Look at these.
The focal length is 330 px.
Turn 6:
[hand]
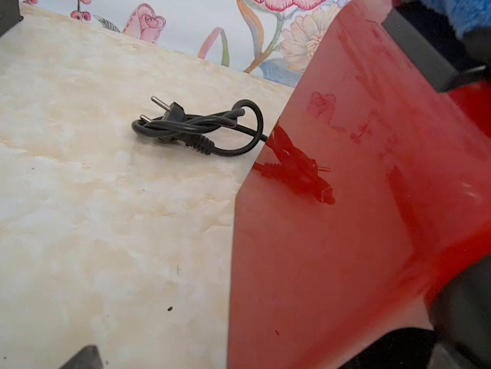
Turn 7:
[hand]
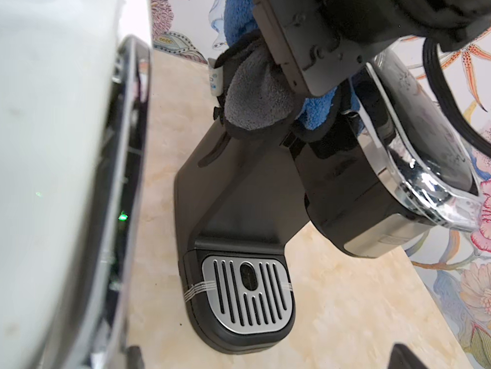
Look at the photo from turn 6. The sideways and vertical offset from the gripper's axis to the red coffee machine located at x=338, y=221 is 30 millimetres to the right and 8 millimetres up.
